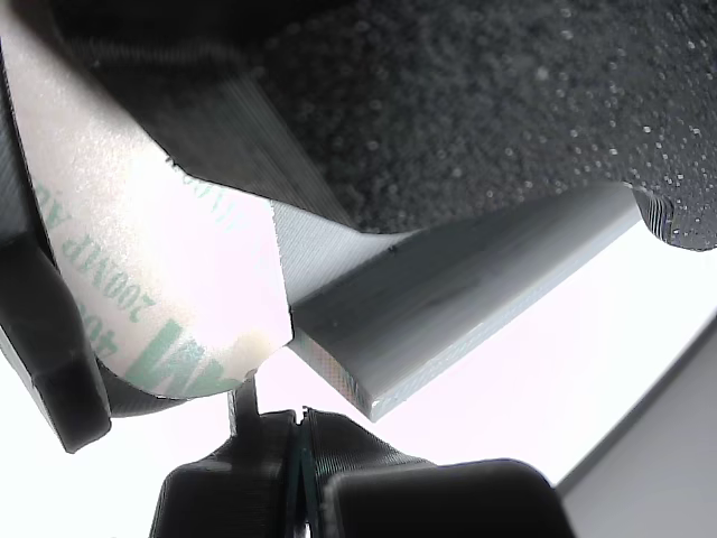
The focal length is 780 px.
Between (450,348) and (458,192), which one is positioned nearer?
(458,192)

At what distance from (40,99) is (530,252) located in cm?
9.2

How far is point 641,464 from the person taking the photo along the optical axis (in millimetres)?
699

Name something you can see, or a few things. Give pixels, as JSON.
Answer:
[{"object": "film", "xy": [249, 349]}, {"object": "liner", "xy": [133, 279]}]

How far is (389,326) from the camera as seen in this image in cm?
12.1

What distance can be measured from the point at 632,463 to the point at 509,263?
0.636m

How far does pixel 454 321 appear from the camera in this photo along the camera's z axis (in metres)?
0.123

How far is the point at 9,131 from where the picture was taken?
0.227 ft

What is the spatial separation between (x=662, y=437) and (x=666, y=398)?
0.044 m

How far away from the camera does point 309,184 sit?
0.205 feet

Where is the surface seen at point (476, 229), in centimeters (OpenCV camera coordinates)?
(1.9, -1.0, 13.8)

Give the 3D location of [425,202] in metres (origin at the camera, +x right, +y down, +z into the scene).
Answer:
(0.005, -0.007, 0.066)

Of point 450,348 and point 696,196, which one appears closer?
point 696,196

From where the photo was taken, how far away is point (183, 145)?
6.6 cm

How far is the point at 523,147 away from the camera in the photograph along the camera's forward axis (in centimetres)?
6.1

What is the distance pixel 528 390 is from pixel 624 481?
0.372 metres

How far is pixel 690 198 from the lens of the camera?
74 mm
